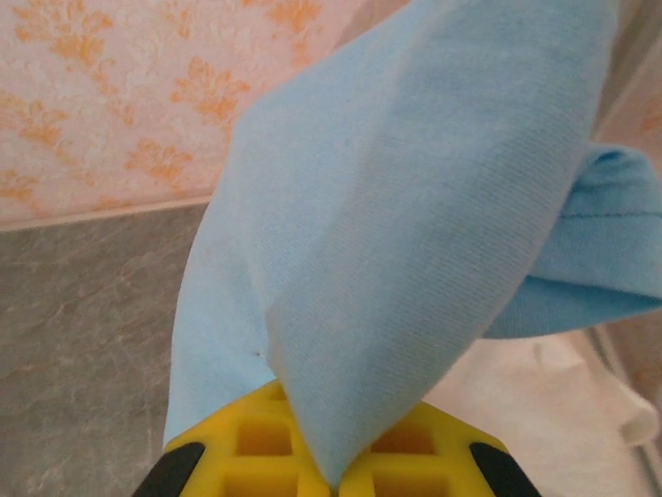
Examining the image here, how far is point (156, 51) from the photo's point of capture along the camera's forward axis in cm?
26.4

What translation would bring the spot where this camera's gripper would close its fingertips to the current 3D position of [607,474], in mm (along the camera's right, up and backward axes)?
(133, -77, -104)

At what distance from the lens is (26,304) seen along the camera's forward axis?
0.339 m

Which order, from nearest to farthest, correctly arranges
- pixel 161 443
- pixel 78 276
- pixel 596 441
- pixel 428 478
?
pixel 428 478 → pixel 596 441 → pixel 161 443 → pixel 78 276

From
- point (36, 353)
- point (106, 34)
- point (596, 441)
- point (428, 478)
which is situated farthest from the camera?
point (36, 353)

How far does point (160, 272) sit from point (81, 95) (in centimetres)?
14.6

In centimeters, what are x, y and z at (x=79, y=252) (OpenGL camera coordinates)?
(-23.0, -0.6, -36.0)

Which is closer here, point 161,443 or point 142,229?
point 161,443

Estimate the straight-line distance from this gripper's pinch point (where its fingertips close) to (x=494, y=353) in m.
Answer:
0.174

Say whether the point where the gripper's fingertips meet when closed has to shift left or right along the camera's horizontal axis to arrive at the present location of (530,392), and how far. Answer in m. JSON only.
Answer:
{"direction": "right", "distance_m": 0.108}

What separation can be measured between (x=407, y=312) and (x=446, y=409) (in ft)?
0.657

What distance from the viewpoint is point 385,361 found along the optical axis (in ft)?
0.202

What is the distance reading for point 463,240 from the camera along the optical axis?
61 mm

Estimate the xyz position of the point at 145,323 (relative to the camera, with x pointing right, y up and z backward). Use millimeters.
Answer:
(-152, -63, -322)

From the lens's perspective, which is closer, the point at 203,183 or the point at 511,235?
the point at 511,235

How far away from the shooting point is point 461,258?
6.1cm

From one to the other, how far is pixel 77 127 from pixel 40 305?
153 mm

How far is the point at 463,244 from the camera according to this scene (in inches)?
2.40

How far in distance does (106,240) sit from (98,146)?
0.085m

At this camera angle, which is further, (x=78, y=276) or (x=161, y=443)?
(x=78, y=276)

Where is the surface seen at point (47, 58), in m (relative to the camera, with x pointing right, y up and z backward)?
(-0.188, 0.121, -0.261)

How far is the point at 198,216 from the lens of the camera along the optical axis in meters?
0.366

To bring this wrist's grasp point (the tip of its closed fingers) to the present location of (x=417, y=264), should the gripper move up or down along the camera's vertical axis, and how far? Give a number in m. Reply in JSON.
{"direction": "up", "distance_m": 0.032}

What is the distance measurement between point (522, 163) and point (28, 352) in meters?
0.389

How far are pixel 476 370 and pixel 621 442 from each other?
75 mm

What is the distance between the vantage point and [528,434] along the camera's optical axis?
8.50 inches

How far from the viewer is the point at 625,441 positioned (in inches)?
8.02
